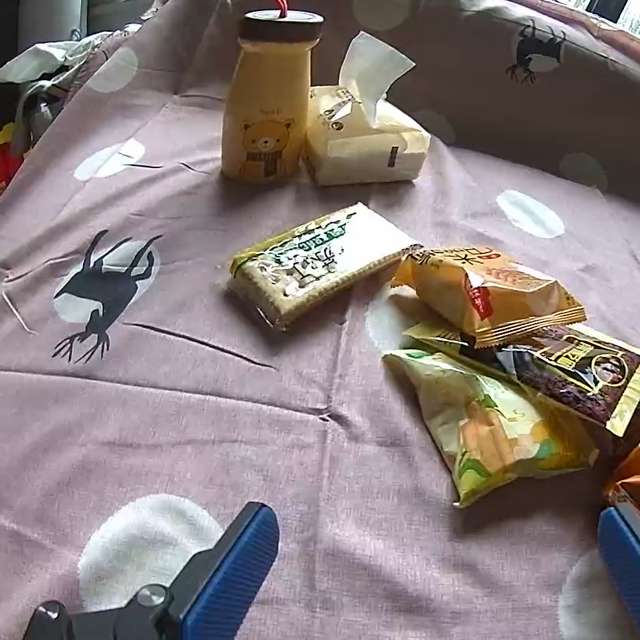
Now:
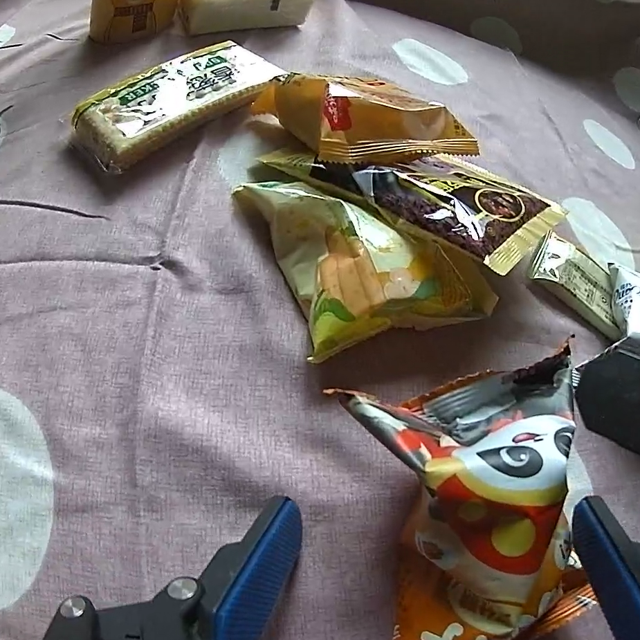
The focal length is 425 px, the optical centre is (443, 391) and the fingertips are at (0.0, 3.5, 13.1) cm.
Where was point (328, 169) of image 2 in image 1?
[475, 349]
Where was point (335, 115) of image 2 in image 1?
[480, 305]
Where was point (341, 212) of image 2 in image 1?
[477, 384]
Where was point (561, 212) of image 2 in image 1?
out of view
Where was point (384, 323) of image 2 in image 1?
[512, 476]
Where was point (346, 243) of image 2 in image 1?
[483, 413]
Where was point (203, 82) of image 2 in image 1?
[345, 248]
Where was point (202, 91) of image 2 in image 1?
[346, 258]
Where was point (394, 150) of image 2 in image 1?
[525, 329]
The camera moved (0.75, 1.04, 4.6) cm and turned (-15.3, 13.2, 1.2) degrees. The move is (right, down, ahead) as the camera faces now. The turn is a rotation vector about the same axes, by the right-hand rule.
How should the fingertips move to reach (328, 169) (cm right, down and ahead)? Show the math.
Match in image 1: (475, 349)
Lens distortion: too large to triangulate
Depth by eye ≈ 14.7 cm
Right of the camera ≈ -4.5 cm
Down from the camera ≈ -8.7 cm
From the fingertips = (right, down, depth) - fingertips = (-4.5, -8.7, 14.7) - (0.0, 3.5, 13.1) = (-4.5, -12.2, 1.6) cm
Is that point where the fingertips would close? no
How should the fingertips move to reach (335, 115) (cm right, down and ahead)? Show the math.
Match in image 1: (480, 305)
Lens distortion: too large to triangulate
Depth by eye ≈ 13.2 cm
Right of the camera ≈ -4.1 cm
Down from the camera ≈ -10.4 cm
From the fingertips = (right, down, depth) - fingertips = (-4.1, -10.4, 13.2) - (0.0, 3.5, 13.1) = (-4.1, -13.9, 0.1) cm
Is that point where the fingertips would close? no
